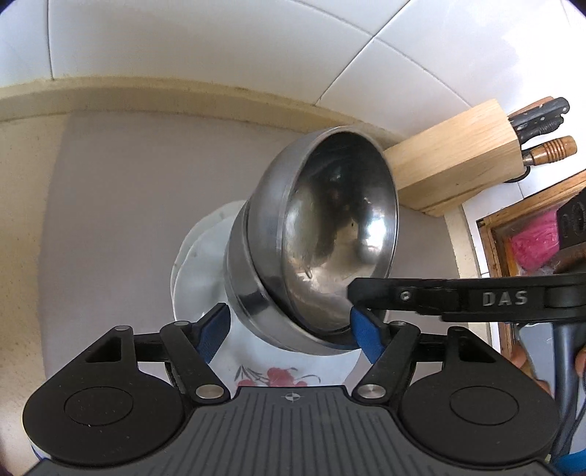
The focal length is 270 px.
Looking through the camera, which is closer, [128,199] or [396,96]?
[128,199]

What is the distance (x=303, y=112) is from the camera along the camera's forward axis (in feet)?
1.03

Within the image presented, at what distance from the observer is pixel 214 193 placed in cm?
26.6

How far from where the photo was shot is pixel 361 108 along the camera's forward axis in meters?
0.34

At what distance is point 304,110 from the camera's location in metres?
0.31

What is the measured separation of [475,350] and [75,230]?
291mm

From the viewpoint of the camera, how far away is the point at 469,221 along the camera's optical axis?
1.416ft

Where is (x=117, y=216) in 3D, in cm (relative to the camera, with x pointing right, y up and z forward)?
(-16.2, 2.7, 21.4)

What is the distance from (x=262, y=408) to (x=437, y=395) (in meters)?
0.04

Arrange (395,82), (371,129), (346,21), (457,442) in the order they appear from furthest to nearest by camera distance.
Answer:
(371,129) → (395,82) → (346,21) → (457,442)

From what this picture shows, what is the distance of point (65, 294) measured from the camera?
6.76 inches

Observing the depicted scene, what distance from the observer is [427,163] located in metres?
0.32

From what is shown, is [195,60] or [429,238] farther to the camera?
[429,238]

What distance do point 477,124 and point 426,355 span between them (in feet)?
1.07

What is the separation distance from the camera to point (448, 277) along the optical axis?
1.366ft

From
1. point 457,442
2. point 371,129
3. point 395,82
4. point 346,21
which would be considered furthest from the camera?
point 371,129

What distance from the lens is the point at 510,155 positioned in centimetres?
25.2

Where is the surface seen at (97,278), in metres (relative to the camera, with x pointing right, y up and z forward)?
(-0.170, -0.028, 0.191)

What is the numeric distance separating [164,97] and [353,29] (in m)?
0.21

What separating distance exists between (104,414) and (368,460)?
58 millimetres

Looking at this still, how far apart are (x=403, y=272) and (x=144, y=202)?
335 millimetres

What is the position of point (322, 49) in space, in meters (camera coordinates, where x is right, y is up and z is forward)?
(0.033, 0.209, 0.233)

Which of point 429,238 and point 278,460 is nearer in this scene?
point 278,460
